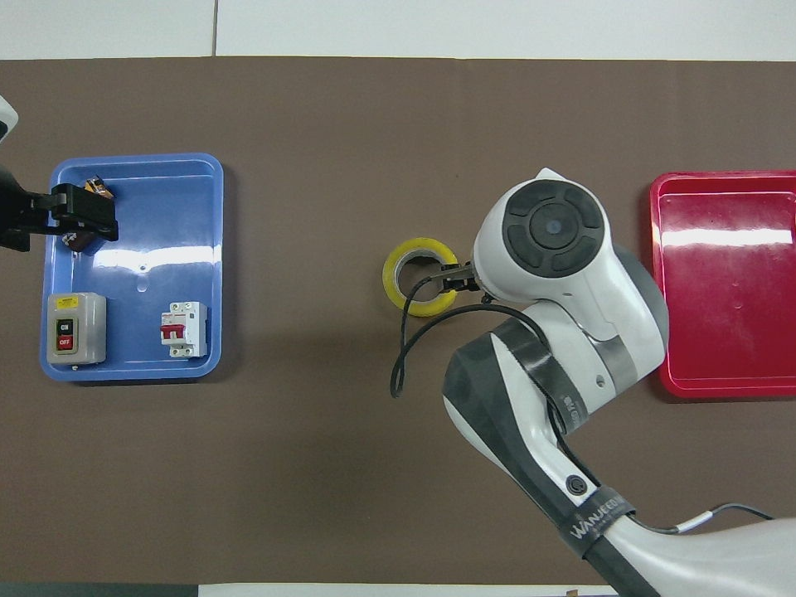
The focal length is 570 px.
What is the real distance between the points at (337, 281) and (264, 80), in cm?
34.0
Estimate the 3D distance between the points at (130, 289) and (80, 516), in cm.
33.1
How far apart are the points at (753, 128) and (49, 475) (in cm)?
117.4
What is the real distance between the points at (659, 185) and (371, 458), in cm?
58.9
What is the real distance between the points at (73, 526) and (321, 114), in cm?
70.5
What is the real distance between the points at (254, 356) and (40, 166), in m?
0.453
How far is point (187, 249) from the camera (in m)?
0.856
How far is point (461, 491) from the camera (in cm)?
82.4
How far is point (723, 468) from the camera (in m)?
0.827
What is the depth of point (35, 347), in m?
0.845
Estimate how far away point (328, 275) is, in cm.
86.4
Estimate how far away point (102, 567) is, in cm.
80.8
